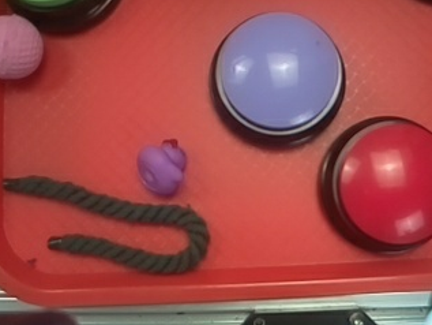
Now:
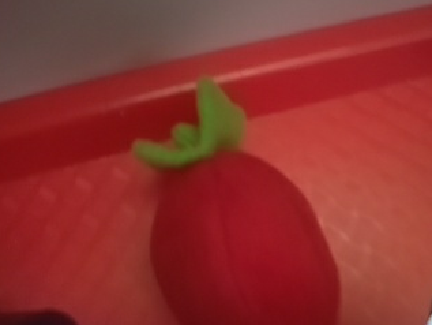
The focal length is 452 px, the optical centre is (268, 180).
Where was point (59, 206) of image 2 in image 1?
out of view
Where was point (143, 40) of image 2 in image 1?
out of view
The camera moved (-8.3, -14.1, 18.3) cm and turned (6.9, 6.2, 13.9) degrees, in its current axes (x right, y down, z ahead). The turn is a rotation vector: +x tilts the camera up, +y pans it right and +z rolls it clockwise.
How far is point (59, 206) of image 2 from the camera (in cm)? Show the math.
Same point in image 1: out of view, so can't triangulate
Depth by eye ≈ 13.6 cm
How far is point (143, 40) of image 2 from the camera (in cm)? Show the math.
Same point in image 1: out of view, so can't triangulate
Depth by eye ≈ 12.5 cm
